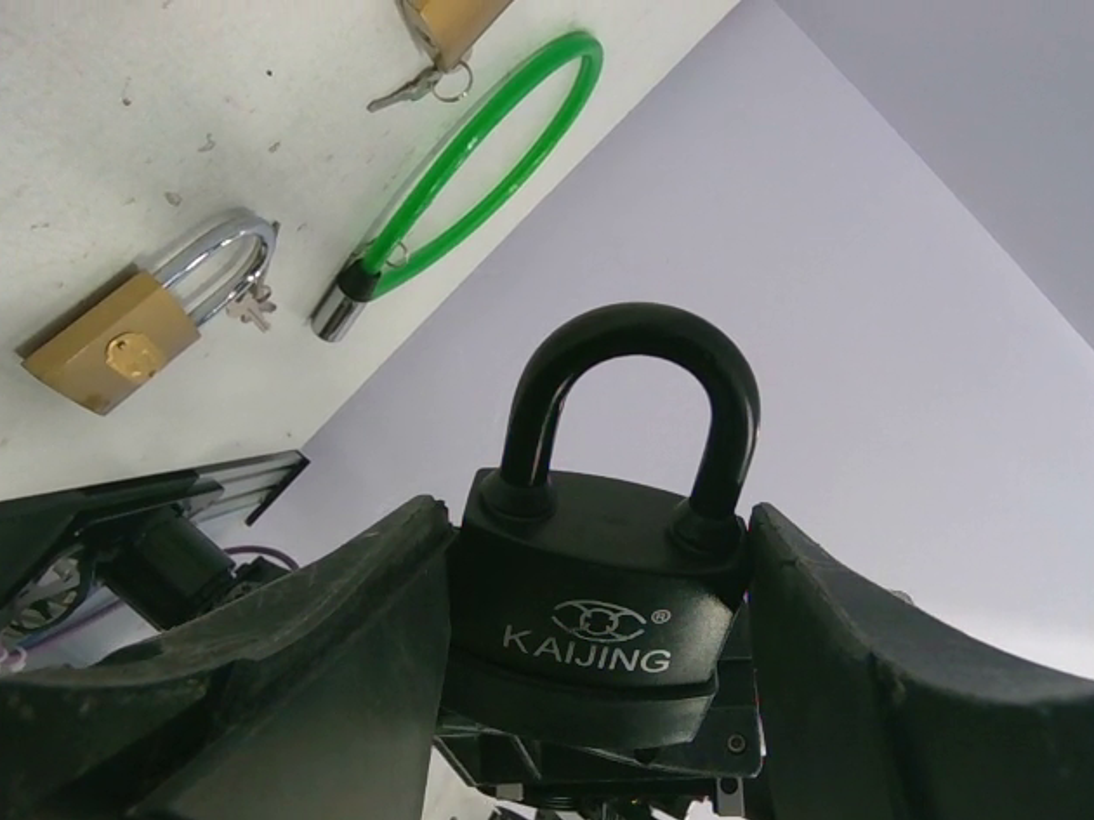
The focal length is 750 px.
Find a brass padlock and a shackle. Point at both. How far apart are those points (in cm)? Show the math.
Brass padlock: pixel (103, 357), depth ≈ 26.9 cm
Shackle: pixel (634, 329), depth ≈ 11.6 cm
Difference across the image ≈ 19.0 cm
Depth difference = 26.9 - 11.6 = 15.3 cm
Distance = sqrt(difference across the image^2 + depth difference^2) = sqrt(19.0^2 + 15.3^2) = 24.4 cm
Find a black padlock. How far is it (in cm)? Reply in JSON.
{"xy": [598, 563], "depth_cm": 12.7}
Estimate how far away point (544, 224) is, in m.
0.829
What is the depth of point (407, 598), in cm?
10.9
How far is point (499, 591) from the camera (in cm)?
13.0
